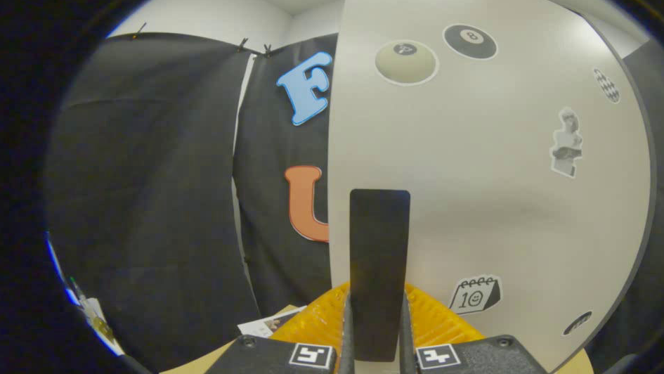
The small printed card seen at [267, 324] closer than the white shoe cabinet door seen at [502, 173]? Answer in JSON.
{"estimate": false}
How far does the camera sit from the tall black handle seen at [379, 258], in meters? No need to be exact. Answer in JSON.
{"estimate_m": 0.13}
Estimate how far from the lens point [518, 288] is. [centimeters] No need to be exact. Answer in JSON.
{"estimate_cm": 13}
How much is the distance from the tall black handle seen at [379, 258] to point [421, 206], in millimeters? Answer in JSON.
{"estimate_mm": 59}
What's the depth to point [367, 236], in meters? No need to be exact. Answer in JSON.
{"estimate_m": 0.13}
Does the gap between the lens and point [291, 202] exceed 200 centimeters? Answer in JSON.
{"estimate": false}
